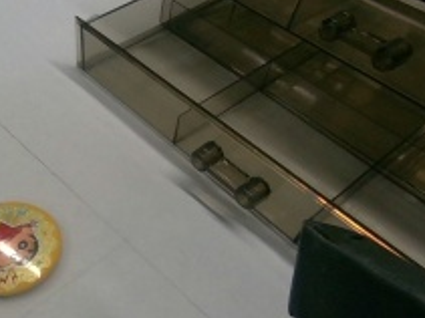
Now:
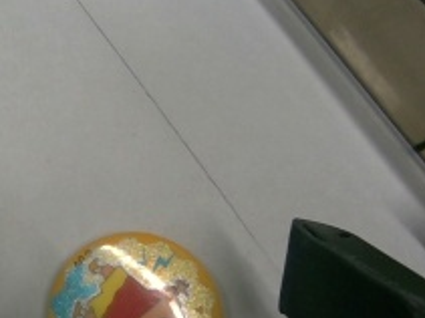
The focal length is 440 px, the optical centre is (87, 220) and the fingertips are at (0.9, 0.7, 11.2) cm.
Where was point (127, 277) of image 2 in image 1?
out of view
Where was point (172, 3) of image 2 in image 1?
[25, 89]
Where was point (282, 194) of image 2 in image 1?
[97, 175]
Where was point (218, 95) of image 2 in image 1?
[55, 130]
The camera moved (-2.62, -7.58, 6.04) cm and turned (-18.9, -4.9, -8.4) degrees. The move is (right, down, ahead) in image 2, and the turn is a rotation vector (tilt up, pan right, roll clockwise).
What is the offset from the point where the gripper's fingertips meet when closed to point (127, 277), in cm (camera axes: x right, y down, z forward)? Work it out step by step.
Same point in image 1: out of view, so can't triangulate
Depth ≈ 11.1 cm
Right of the camera = (x − centre x) × depth ÷ focal length = (127 − 87) × 11.1 ÷ 440 = 1.0 cm
Down from the camera = (y − centre y) × depth ÷ focal length = (277 − 220) × 11.1 ÷ 440 = 1.4 cm
Offset = (right, down, depth) − fingertips = (1.0, 1.4, 11.1) − (0.9, 0.7, 11.2) = (0.1, 0.7, -0.1) cm
Is that point where the fingertips would close? yes
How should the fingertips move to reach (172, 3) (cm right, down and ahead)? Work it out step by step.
Same point in image 1: (25, 89)
Lens distortion: small
With the camera's turn undone = (25, 89) rotated by (18.9, 4.9, 8.4) degrees = (91, -98)
Parallax in y = -98 − 3 = -101 px
Pixels from centre = -98 − 220 = -318 px
Depth = (focal length × move down − pixels from centre × move ahead) ÷ parallax = (440 × (-7.58) − (-318) × 6.04) ÷ (-101) = (-3335.2 − (-1920.72)) ÷ (-101) = -1414.48 ÷ (-101) = 14.0 cm
Right of the camera = (x − centre x) × depth ÷ focal length = (172 − 87) × 14.0 ÷ 440 = 2.7 cm
Down from the camera = (y − centre y) × depth ÷ focal length = (3 − 220) × 14.0 ÷ 440 = -6.9 cm
Offset = (right, down, depth) − fingertips = (2.7, -6.9, 14.0) − (0.9, 0.7, 11.2) = (1.8, -7.6, 2.8) cm
Is that point where the fingertips would close? no
